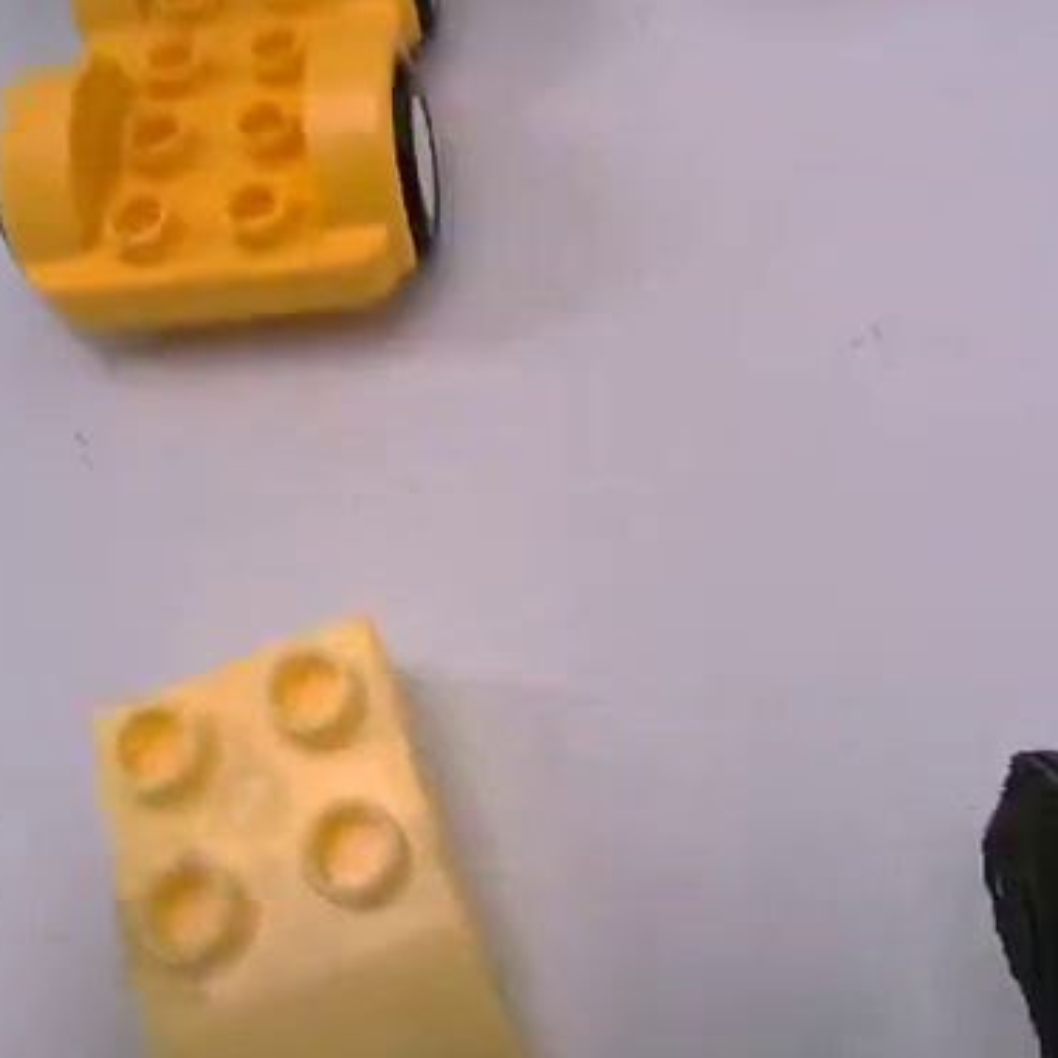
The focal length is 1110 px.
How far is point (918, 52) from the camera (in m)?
0.180
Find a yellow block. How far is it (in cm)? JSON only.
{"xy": [314, 929], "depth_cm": 10.3}
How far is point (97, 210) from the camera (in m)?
0.154
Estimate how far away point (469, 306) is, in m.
0.164
